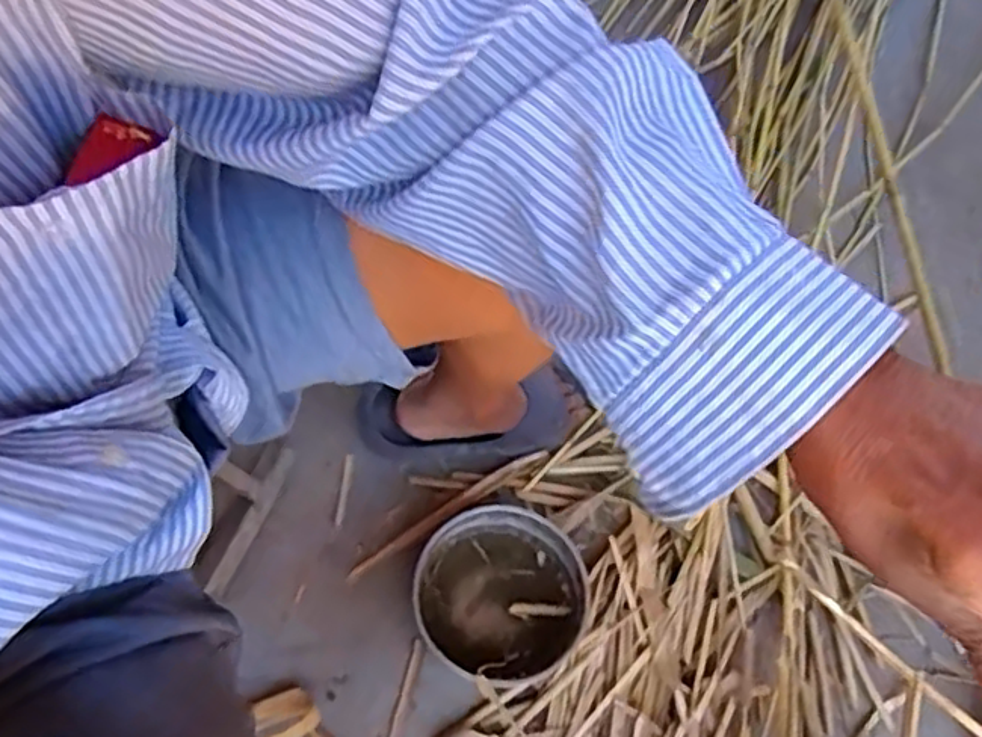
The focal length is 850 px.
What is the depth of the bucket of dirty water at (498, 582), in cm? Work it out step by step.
Edge pixels: (500, 504), (500, 688)
Real size: about 17.5 cm
Apparent size = 688 - 504 = 184 px
Depth = focal length * real size / apparent size = 850 * 17.5 / 184 = 80.8 cm
